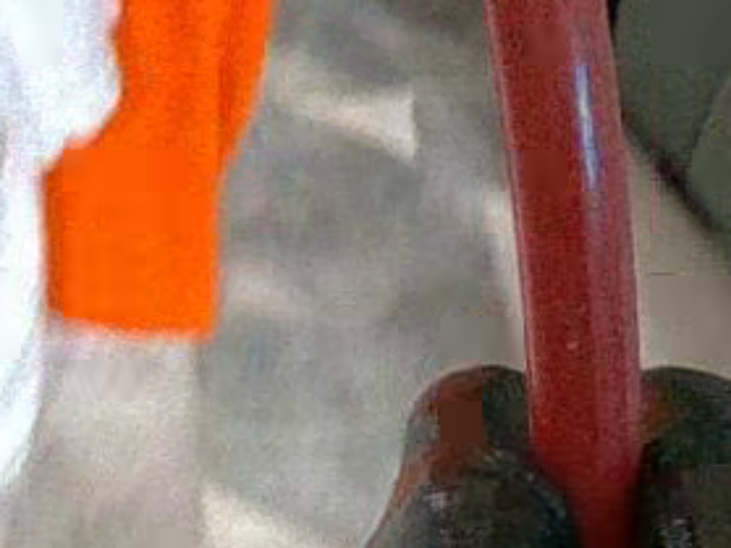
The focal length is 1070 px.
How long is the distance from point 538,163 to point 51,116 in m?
0.57

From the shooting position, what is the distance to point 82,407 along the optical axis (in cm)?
92.1

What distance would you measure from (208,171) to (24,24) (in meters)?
0.18

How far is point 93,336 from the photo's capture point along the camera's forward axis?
0.96 meters

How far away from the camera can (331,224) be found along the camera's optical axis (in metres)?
1.09

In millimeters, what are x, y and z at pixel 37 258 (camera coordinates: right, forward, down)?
(-206, 711, -8)

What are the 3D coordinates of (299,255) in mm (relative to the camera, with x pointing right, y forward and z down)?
(-62, 1061, -16)

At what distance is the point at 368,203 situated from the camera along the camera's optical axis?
112.0cm

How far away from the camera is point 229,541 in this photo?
86.7cm

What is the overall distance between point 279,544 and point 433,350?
248 mm

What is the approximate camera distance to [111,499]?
874 millimetres

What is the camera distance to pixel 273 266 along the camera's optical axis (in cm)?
104.6

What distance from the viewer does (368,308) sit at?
40.70 inches

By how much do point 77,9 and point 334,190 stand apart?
565 millimetres

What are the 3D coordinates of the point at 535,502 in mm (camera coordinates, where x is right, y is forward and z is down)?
(12, 71, 16)

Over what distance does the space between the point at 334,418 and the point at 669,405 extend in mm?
881

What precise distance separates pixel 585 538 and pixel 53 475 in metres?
0.86

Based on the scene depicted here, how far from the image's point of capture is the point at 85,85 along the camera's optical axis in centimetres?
60.5
